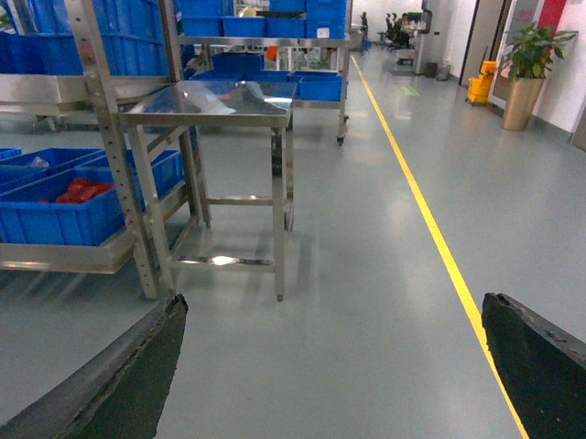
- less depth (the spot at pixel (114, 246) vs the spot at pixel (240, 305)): The spot at pixel (114, 246).
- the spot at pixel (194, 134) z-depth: 1.8 metres.
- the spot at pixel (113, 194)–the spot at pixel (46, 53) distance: 0.6 metres.
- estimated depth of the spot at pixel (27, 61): 1.5 metres.
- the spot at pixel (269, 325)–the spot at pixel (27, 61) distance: 1.5 metres.
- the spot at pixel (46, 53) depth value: 1.4 metres.
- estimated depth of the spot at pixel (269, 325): 1.5 metres.
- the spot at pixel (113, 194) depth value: 1.4 metres.
